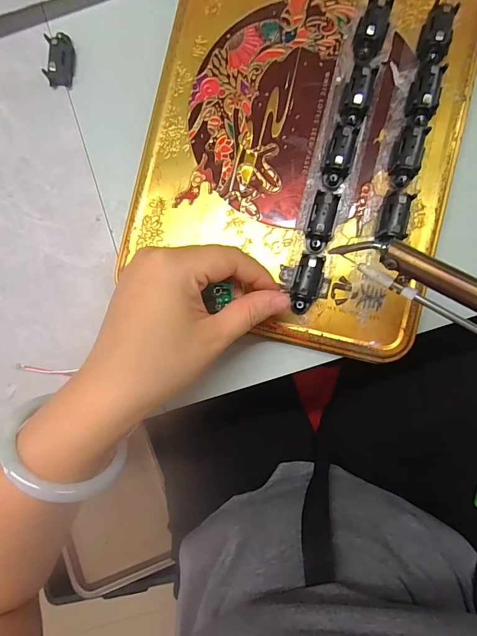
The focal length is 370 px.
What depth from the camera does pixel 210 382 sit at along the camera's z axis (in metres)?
0.246

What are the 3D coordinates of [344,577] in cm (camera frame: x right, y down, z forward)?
(8.6, 21.0, 29.8)

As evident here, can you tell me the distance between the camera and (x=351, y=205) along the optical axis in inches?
8.89

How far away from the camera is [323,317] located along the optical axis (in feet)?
0.743

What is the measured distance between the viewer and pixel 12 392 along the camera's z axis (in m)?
0.262

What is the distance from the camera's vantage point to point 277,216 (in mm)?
231

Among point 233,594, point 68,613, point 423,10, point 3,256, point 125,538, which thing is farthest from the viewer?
point 68,613

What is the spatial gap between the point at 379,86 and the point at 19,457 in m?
0.294

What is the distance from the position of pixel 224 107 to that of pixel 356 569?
0.362 metres

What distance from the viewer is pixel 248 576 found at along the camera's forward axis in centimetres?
31.4

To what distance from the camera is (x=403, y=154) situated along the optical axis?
0.697ft

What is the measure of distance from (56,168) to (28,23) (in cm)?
10.7

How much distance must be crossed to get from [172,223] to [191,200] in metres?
0.019

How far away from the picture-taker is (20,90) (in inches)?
10.39

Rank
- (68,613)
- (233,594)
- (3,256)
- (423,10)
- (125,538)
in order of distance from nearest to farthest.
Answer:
1. (423,10)
2. (3,256)
3. (233,594)
4. (125,538)
5. (68,613)

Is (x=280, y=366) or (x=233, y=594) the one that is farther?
(x=233, y=594)

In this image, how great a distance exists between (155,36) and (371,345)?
0.869 feet

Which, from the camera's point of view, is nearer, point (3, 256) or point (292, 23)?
point (292, 23)

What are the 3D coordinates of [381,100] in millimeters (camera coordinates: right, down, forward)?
(88, -133, 226)

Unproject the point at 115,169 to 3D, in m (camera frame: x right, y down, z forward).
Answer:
(-0.087, -0.105, 0.261)

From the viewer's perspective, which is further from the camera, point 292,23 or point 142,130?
point 142,130

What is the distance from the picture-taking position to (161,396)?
0.586 ft

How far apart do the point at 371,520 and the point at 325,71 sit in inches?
13.97
